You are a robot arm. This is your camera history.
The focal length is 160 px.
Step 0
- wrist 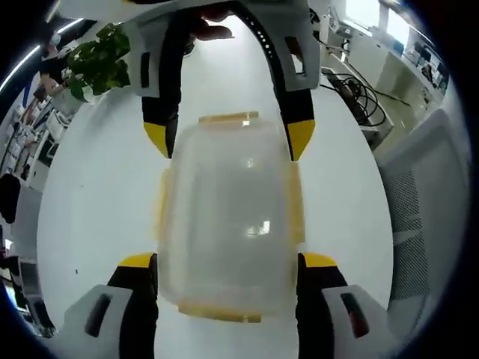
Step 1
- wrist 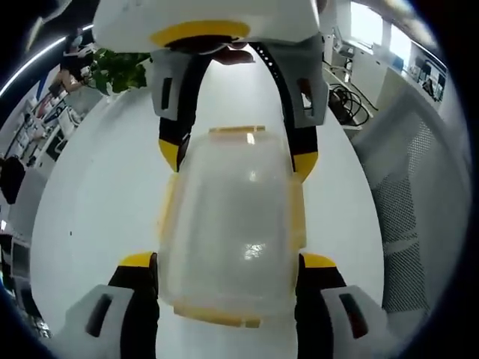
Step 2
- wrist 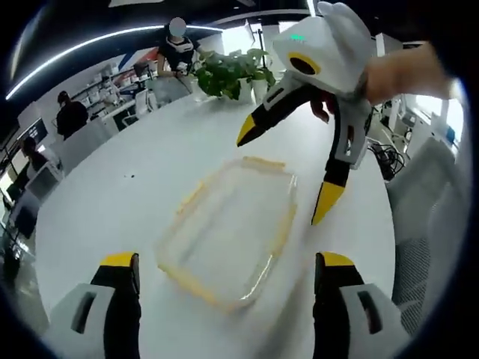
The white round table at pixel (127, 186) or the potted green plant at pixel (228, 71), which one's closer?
the white round table
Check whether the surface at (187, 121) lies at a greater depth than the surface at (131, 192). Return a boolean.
true
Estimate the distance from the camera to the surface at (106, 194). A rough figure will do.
about 13 inches
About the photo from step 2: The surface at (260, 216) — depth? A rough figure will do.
about 9 inches
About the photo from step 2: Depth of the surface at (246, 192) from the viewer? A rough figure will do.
about 11 inches
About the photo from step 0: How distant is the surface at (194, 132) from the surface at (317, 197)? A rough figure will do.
about 8 inches
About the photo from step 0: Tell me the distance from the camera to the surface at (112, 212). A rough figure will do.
about 8 inches
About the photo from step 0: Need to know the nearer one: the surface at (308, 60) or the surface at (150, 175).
the surface at (308, 60)
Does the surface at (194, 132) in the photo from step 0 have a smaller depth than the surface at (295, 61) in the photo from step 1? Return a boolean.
false
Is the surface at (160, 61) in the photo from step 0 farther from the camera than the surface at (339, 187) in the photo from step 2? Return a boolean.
false
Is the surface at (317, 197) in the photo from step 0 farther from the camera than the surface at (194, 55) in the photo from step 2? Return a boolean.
false
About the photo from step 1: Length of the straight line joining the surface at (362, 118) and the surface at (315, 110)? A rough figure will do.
about 18 inches
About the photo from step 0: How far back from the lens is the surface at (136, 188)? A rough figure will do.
about 9 inches
